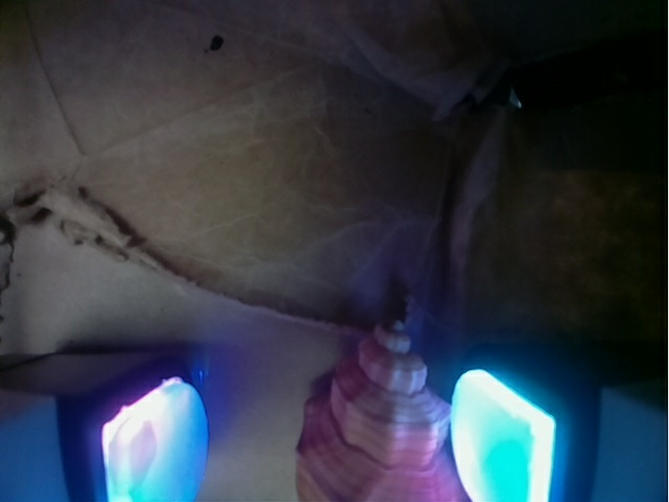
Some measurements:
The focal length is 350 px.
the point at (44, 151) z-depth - 6.5 centimeters
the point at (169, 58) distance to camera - 7.1 centimeters
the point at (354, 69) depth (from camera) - 7.8 centimeters
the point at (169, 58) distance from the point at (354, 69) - 4.1 centimeters
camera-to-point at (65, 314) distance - 6.5 centimeters
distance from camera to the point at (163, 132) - 7.0 centimeters
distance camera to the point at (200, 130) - 7.1 centimeters
